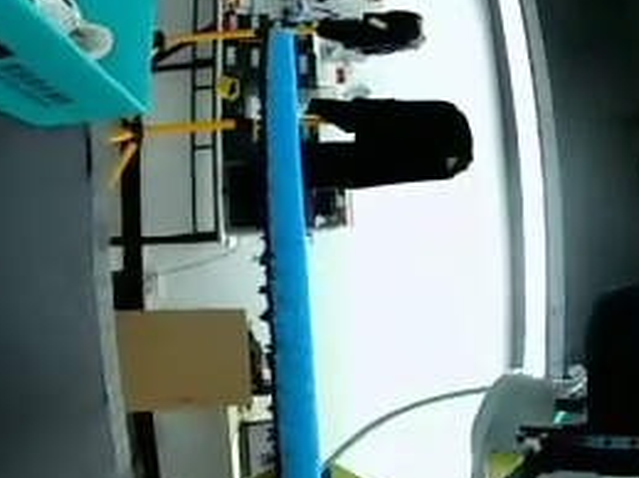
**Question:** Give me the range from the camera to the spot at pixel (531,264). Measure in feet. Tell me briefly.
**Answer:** Looks like 9.8 ft.

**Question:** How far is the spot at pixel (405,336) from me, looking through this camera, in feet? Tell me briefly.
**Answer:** Approximately 10.5 ft.

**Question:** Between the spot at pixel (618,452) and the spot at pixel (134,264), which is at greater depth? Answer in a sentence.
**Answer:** My answer is the spot at pixel (134,264).

